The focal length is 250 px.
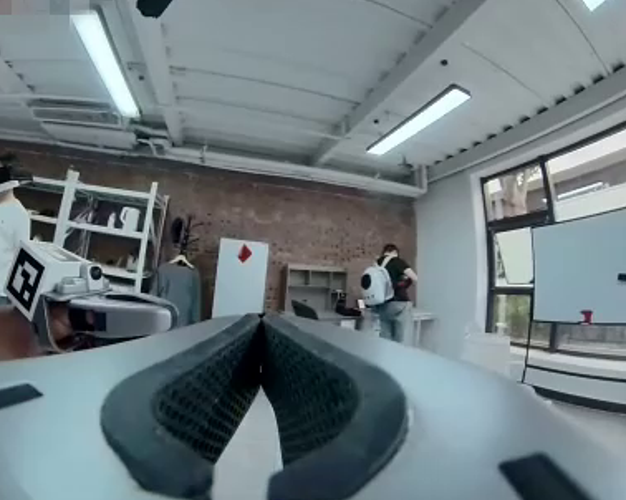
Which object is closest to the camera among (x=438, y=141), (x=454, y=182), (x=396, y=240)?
(x=438, y=141)

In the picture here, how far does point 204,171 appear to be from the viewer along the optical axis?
10.009 feet

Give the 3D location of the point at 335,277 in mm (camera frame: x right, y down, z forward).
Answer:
(320, 390, 3671)

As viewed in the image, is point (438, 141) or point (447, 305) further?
point (447, 305)

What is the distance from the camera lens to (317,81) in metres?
1.916

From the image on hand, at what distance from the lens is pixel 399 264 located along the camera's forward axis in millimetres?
2830

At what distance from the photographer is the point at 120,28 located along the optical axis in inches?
40.67

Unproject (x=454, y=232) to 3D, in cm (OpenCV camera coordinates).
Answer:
(209.9, -18.8, 360.7)

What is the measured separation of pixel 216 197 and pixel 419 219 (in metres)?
3.324

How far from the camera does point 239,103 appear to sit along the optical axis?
7.232 ft

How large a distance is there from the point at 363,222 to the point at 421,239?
3.598 feet

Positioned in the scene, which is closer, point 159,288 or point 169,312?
point 169,312

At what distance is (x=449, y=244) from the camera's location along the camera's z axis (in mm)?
3676

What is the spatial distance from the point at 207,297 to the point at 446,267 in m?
3.383

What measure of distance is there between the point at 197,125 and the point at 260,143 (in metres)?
0.907

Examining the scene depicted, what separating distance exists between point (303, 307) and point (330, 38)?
2.263 m

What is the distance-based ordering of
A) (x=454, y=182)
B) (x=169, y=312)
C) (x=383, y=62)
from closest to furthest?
(x=169, y=312) < (x=383, y=62) < (x=454, y=182)

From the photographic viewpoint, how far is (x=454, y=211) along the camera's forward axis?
360.4 centimetres

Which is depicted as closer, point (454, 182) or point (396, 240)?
point (454, 182)

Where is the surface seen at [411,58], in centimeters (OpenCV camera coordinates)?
(81.5, -136.9, 151.7)

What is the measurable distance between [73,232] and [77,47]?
7.373ft

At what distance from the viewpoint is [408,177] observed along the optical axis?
165.19 inches

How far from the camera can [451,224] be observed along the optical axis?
3667 millimetres
